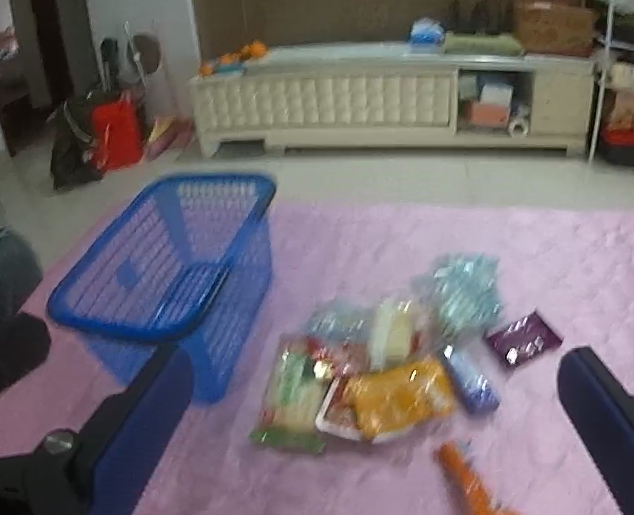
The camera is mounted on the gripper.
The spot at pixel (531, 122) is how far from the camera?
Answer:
Looks like 1476 millimetres.
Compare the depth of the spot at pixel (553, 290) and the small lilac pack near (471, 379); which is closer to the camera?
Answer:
The small lilac pack near (471, 379), I think.
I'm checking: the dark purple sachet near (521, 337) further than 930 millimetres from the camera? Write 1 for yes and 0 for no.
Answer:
0
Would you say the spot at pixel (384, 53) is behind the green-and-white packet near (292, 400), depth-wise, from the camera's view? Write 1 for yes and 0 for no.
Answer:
1
